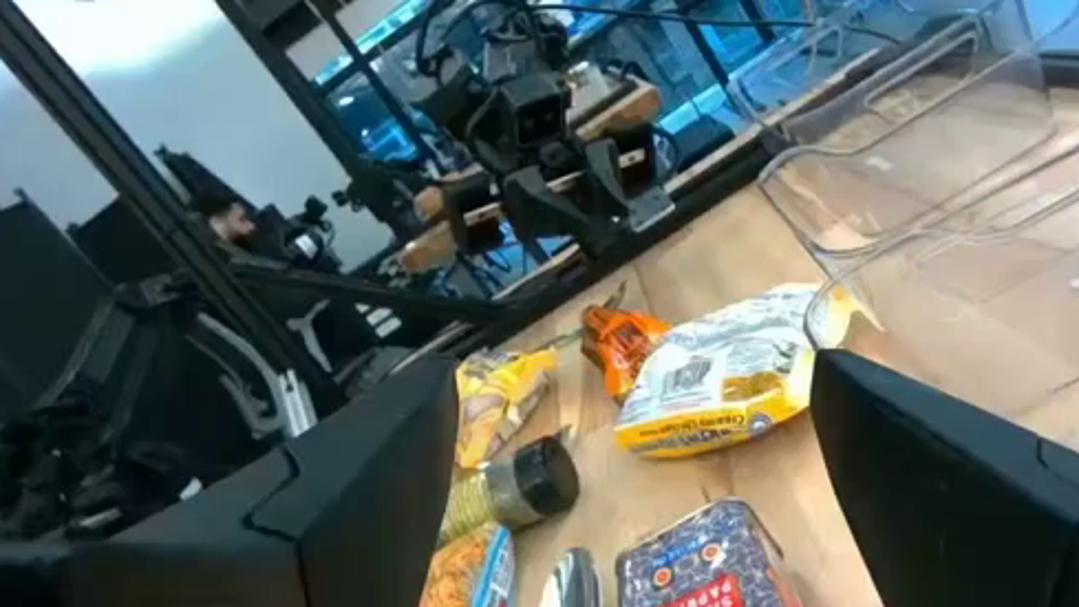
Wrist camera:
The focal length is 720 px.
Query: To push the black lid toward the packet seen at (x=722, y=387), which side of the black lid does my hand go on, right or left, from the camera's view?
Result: left
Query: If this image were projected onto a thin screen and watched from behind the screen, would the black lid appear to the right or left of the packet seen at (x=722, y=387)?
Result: right
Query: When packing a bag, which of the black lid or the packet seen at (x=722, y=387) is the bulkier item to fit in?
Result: the packet
